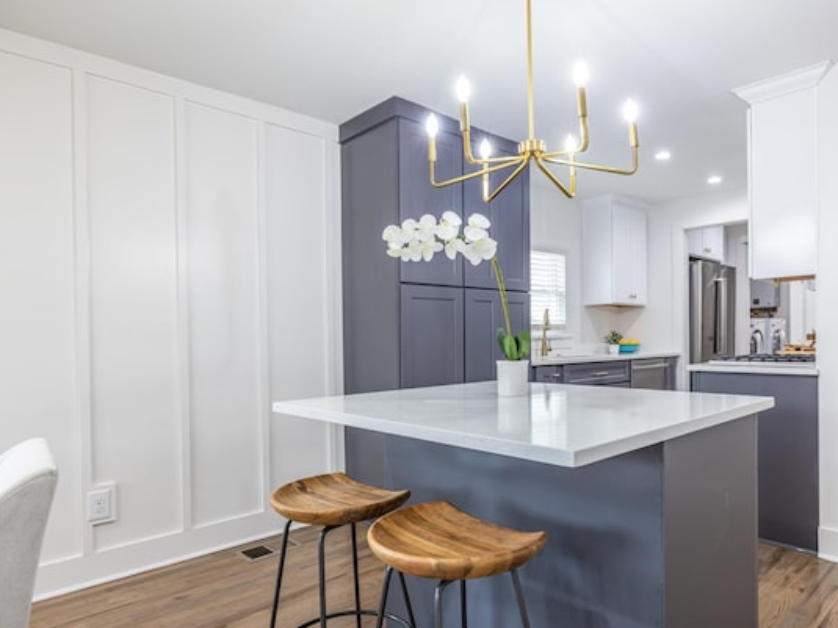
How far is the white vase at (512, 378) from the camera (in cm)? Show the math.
Endpoints: (512, 360), (512, 397)
Physical span ≈ 12.8 cm
Span in pixels = 397 − 360 = 37 px
Focal length ≈ 560 px
Distance = focal length × physical span ÷ span in pixels = 560 × 12.8 ÷ 37 = 193.7 cm
